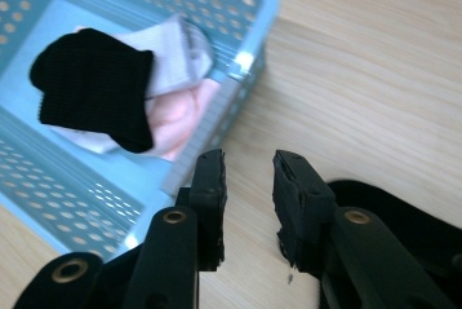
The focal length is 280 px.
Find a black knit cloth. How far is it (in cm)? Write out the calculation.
Location: (90, 71)
Edge pixels: (84, 129), (113, 38)
Span in the image = √((113 - 84)² + (129 - 38)²) = 96 px
Physical span ≈ 8.8 cm
Distance from the camera = focal length · physical span / span in the image = 280 · 8.8 / 96 = 25.7 cm
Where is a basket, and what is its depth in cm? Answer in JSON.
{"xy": [87, 197], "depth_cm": 25.9}
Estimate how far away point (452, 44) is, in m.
0.226
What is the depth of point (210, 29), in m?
0.254
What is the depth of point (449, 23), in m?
0.230
